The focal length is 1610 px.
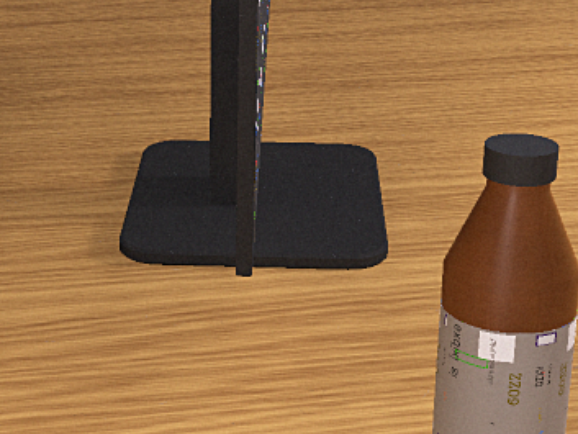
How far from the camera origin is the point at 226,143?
3.471 feet

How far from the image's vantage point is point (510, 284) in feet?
2.181

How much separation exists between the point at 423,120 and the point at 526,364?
62.9 centimetres

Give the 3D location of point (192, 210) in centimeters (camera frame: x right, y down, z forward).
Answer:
(-6.4, -0.4, 106.4)

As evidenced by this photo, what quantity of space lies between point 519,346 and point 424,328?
25.4cm

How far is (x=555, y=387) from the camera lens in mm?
688

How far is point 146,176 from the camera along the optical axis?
3.689 ft

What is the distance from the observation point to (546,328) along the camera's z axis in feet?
2.208

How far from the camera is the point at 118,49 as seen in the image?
57.89 inches

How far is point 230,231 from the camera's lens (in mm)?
1030

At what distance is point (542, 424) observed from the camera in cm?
69.0

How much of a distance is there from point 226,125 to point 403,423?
302mm

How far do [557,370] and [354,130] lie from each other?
23.47 inches

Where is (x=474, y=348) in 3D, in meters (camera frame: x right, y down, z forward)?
(0.077, 0.055, 0.679)
